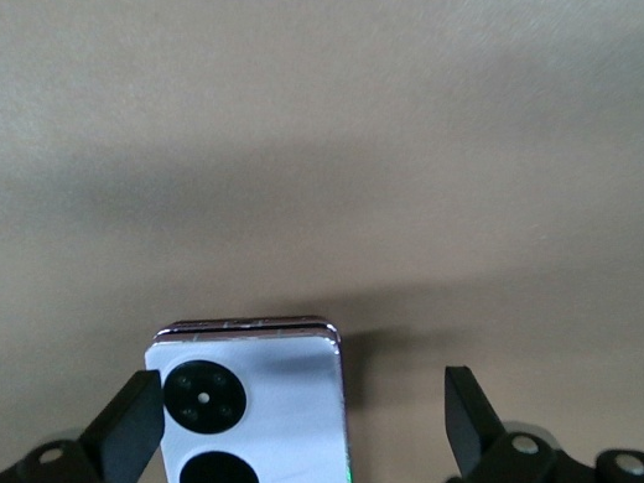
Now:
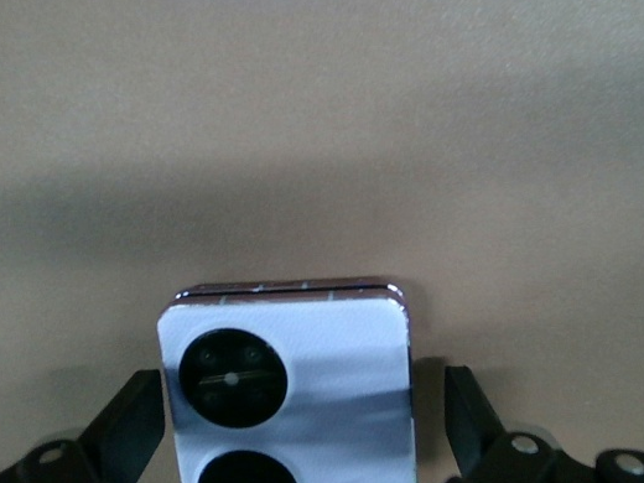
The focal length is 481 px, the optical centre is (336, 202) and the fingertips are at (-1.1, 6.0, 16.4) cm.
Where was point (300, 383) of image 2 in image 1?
[256, 399]
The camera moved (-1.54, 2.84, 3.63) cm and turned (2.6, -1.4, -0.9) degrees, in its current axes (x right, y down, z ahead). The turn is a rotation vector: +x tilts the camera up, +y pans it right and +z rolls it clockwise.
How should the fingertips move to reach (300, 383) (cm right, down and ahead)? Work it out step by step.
In image 1: (256, 399)
Lens distortion: small
Without the rotation = (256, 399) rotated by (-2.6, 1.4, 0.9) degrees = (263, 423)
Parallax in y = 423 − 383 = 40 px
Pixels from centre = 423 − 202 = 221 px
Depth = (focal length × move down − pixels from centre × move ahead) / parallax = (481 × 2.84 − 221 × 3.63) / 40 = (1366.04 − 802.23) / 40 = 563.81 / 40 = 14.1 cm
Right of the camera = (x − centre x) × depth / focal length = (300 − 336) × 14.1 / 481 = -1.1 cm
Down from the camera = (y − centre y) × depth / focal length = (383 − 202) × 14.1 / 481 = 5.3 cm
From the fingertips = (right, down, depth) − fingertips = (-1.1, 5.3, 14.1) − (-1.1, 6.0, 16.4) = (0.0, -0.7, -2.3) cm
Would the fingertips close on that exact spot? yes
